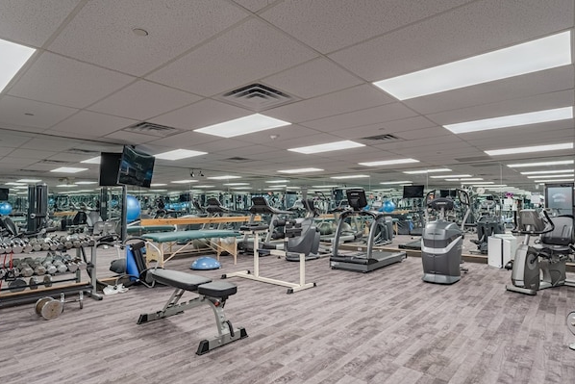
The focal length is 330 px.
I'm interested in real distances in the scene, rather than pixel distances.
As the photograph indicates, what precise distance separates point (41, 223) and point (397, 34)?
740 centimetres

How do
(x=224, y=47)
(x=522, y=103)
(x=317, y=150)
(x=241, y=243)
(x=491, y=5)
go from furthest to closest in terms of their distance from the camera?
(x=241, y=243)
(x=317, y=150)
(x=522, y=103)
(x=224, y=47)
(x=491, y=5)

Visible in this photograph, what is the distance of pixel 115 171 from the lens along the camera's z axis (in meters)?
6.34

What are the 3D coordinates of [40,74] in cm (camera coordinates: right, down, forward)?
(-222, -105, 291)

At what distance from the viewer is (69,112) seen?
4013 mm

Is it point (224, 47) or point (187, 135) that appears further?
point (187, 135)

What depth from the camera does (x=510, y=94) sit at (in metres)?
3.58

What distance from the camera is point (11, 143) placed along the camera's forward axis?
17.5 ft

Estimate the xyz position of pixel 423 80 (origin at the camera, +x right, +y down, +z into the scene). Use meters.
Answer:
(1.34, -1.10, 3.26)

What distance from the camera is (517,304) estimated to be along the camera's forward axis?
12.9 ft

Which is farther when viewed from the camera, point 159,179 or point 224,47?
point 159,179

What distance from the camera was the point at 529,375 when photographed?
7.44 ft

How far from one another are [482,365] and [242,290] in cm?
302

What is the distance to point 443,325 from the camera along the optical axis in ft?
10.6

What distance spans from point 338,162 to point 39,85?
6.34m

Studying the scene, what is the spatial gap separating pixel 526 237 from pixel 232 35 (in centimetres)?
470

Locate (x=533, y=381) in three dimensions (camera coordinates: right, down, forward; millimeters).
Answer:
(1651, 1274, 2194)

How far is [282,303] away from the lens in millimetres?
3942

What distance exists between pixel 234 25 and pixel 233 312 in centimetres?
285

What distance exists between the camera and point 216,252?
804 centimetres

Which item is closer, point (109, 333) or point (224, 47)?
point (224, 47)

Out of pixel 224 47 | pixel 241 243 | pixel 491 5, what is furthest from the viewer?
pixel 241 243

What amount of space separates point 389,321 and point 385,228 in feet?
20.1
